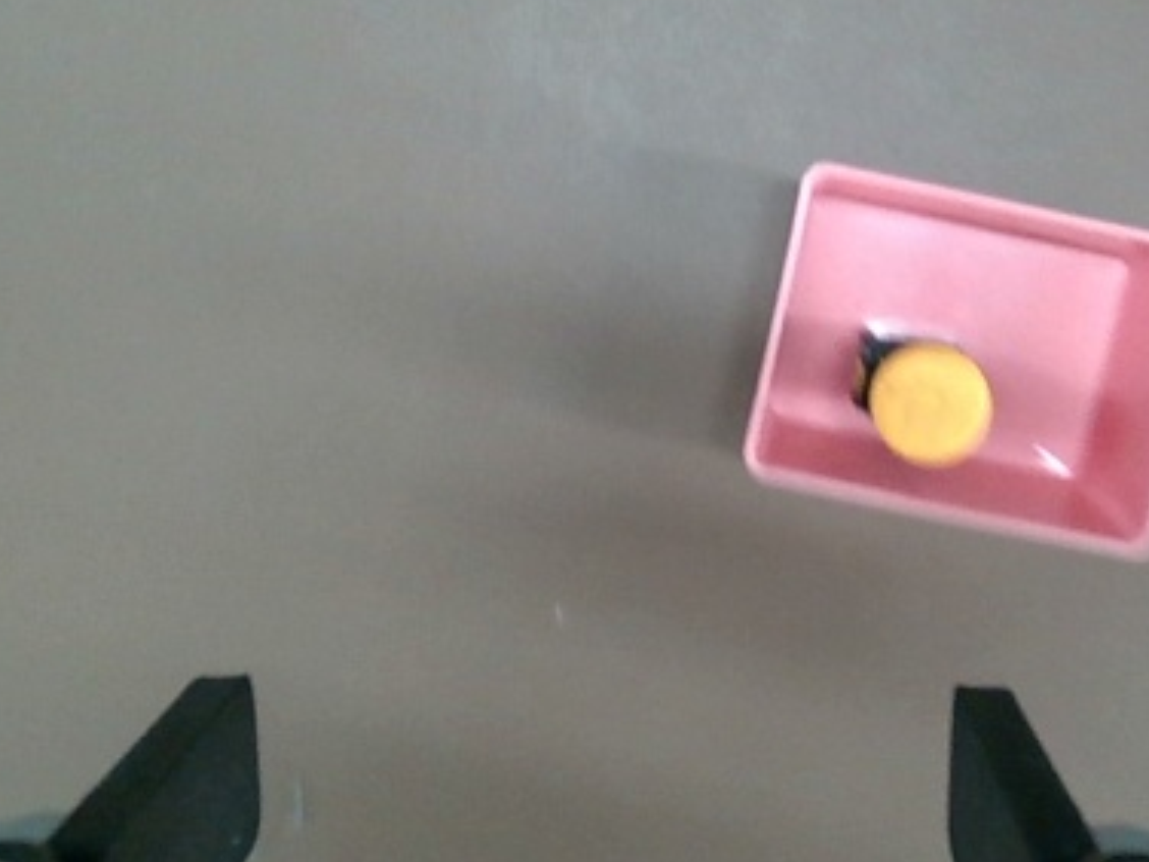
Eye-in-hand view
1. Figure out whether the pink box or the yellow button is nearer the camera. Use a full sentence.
The nearer to the camera, of the yellow button and the pink box, is the yellow button.
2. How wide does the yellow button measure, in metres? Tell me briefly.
Measured across, the yellow button comes to 0.040 m.
